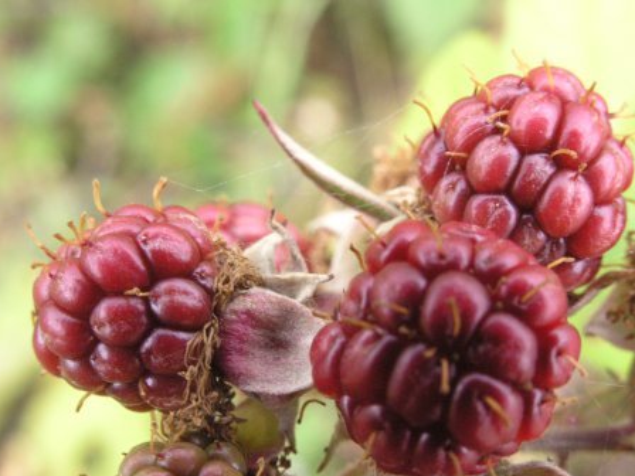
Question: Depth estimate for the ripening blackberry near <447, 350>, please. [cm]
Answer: roughly 6.8 cm

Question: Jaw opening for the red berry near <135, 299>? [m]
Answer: roughly 0.011 m

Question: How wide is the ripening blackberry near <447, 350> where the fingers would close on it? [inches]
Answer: roughly 0.5 in

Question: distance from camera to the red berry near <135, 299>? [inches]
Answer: roughly 3.1 in

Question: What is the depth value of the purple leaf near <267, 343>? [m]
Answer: roughly 0.081 m

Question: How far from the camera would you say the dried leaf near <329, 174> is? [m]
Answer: roughly 0.086 m

